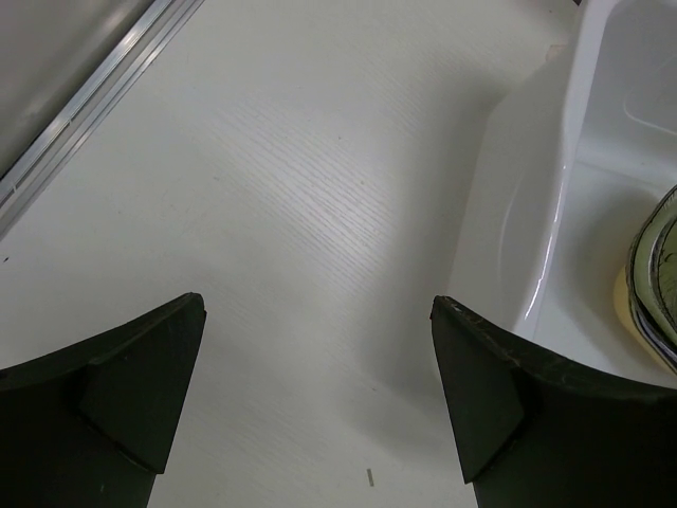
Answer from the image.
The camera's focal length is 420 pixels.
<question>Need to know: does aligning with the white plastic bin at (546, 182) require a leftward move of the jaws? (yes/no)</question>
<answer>No</answer>
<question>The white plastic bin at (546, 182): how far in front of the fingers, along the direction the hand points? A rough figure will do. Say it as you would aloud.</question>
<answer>Ten centimetres</answer>
